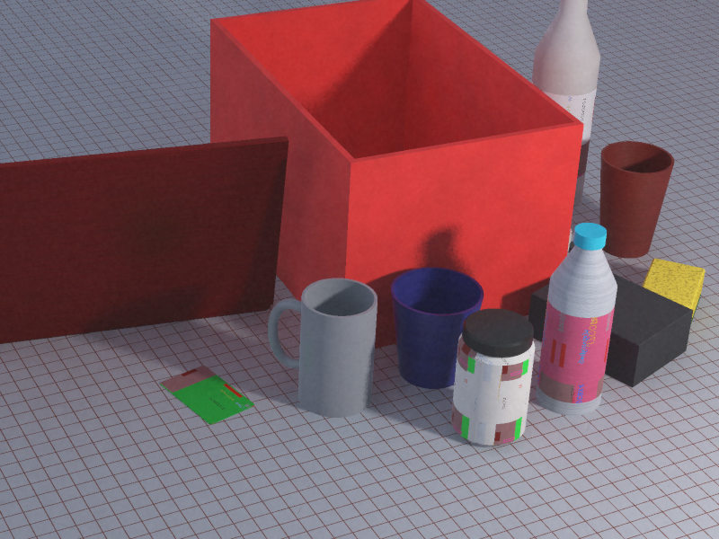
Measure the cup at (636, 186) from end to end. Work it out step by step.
Real span ≈ 13.1 cm
Endpoints: (635, 257), (637, 142)
Span in pixels = √((637 - 635)² + (257 - 142)²) = 115 px
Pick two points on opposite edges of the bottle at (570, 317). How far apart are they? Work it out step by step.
Real span ≈ 6.3 cm
Endpoints: (546, 314), (611, 323)
Span in pixels = √((611 - 546)² + (323 - 314)²) = 66 px
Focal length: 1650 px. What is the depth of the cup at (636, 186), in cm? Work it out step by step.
Depth = focal length × real span / span in pixels = 1650 × 13.1 / 115 = 188.0 cm
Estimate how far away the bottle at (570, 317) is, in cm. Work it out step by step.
Depth = focal length × real span / span in pixels = 1650 × 6.3 / 66 = 157.5 cm
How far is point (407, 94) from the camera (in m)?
2.02
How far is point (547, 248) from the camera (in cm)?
172.9
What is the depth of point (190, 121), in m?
2.13
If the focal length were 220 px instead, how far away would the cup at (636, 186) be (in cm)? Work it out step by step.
Depth = focal length × real span / span in pixels = 220 × 13.1 / 115 = 25.1 cm
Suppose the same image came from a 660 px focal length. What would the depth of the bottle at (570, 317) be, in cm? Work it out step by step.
Depth = focal length × real span / span in pixels = 660 × 6.3 / 66 = 63.0 cm
